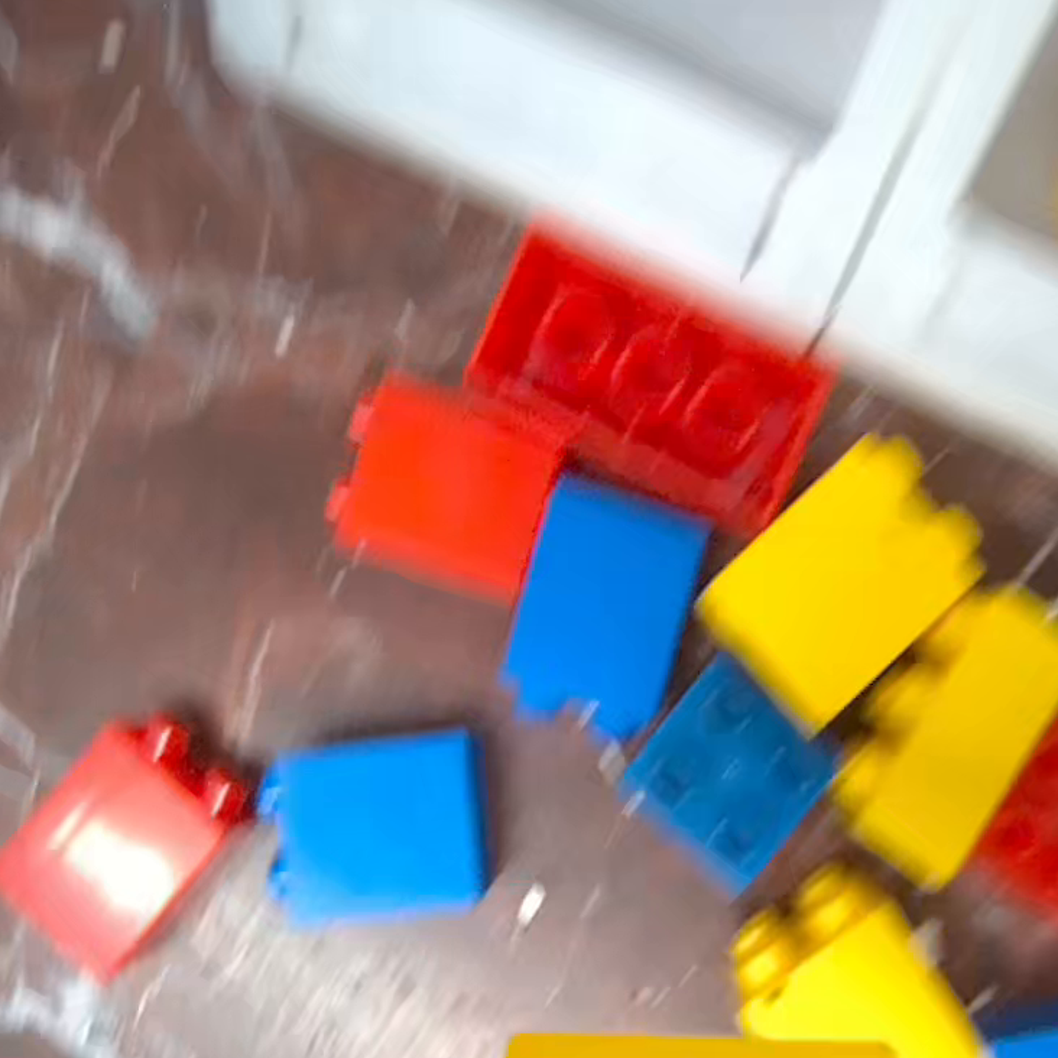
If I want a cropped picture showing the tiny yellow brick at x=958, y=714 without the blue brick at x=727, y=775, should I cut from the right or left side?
Left

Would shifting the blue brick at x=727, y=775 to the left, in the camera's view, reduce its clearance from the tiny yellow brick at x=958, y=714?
No

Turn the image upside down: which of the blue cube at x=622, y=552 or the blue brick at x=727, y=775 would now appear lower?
The blue cube

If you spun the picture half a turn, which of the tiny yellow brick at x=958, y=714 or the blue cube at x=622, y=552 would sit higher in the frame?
The tiny yellow brick

